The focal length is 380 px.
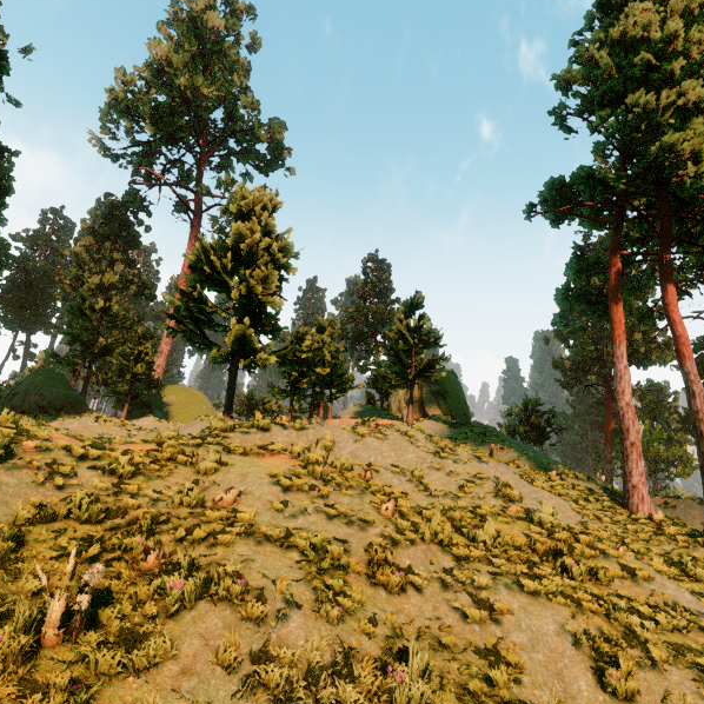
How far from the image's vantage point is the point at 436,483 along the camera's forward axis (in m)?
10.6

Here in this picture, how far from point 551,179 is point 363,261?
39.4m

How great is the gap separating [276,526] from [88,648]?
9.37ft

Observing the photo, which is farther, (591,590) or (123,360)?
(123,360)

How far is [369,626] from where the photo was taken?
184 inches

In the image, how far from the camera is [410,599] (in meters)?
5.44

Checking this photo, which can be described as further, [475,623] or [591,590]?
[591,590]

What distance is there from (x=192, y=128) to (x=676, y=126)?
52.4m

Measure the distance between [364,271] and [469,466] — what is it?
48.1 meters

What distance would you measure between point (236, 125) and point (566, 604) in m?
53.6

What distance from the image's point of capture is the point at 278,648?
3.91 m

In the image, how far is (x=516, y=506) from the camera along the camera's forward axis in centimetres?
977

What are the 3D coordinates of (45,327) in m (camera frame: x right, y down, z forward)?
(-50.04, -3.97, 60.30)

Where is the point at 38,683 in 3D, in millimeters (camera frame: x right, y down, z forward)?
(-2646, 2786, 3135)

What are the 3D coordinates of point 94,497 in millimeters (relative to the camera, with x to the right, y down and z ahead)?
(-4046, 2277, 5844)

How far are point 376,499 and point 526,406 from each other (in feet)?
124

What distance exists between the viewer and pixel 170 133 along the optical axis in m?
44.3

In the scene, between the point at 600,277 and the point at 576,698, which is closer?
the point at 576,698

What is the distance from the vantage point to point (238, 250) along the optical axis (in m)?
14.1

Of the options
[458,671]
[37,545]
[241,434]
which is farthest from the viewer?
[241,434]

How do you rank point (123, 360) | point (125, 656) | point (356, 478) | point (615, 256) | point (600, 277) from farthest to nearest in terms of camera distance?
point (123, 360)
point (600, 277)
point (615, 256)
point (356, 478)
point (125, 656)

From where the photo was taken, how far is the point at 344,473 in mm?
8924

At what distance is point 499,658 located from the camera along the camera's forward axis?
479 cm
